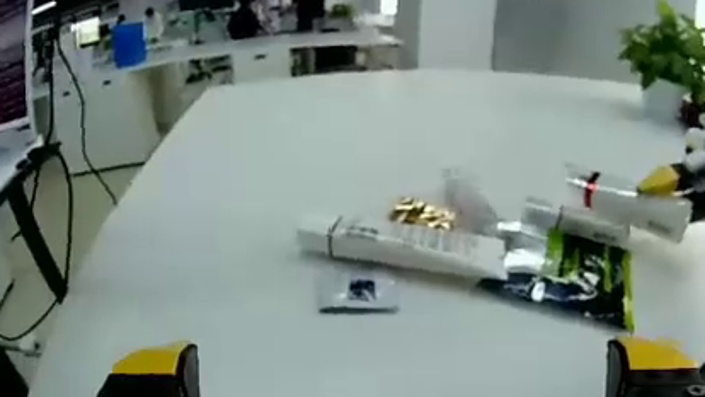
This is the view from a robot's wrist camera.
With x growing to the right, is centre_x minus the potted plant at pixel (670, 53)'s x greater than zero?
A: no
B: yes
A
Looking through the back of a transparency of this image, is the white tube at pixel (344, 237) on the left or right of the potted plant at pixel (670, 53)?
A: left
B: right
B
